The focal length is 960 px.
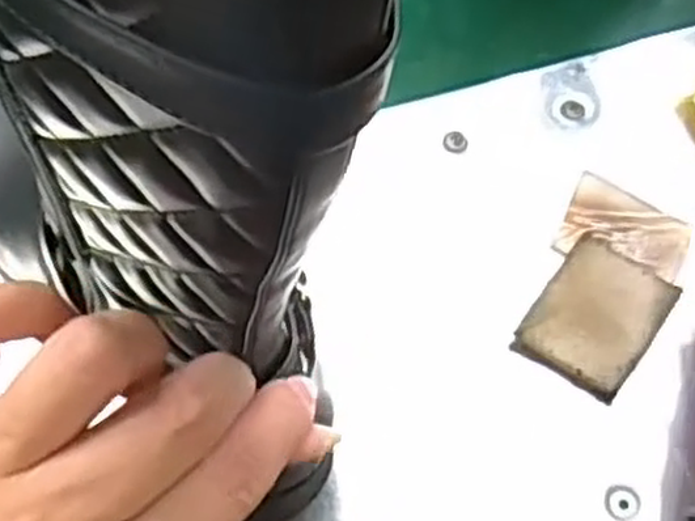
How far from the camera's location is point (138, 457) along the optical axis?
20.3 centimetres

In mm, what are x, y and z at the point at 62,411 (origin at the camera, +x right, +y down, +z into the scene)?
(-59, 31, 200)

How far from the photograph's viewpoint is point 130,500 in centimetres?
20.2

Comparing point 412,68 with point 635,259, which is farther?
point 412,68

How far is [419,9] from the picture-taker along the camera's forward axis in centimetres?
59.6

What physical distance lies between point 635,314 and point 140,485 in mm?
264

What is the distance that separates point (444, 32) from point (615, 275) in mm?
244

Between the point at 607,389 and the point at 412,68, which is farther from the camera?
the point at 412,68

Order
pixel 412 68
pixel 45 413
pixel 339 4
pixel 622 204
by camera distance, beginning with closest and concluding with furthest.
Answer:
pixel 339 4 → pixel 45 413 → pixel 622 204 → pixel 412 68

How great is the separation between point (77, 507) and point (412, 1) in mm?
456

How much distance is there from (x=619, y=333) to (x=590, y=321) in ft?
0.042

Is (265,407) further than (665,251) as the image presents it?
No

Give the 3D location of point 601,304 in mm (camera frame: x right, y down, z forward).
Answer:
(108, 19, 408)

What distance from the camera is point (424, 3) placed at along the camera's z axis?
23.34 inches

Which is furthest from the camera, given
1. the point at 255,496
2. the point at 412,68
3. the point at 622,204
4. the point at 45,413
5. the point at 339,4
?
the point at 412,68

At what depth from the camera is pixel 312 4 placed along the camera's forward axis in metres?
0.134

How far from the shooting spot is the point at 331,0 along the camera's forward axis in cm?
13.6

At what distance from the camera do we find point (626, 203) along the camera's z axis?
17.29 inches

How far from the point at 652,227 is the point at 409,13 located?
237mm

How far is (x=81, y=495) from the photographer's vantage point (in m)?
0.198

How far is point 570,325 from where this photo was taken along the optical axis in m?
0.406

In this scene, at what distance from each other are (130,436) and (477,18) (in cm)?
45.1

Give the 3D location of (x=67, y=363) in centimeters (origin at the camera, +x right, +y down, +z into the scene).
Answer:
(-5.8, 2.1, 19.9)
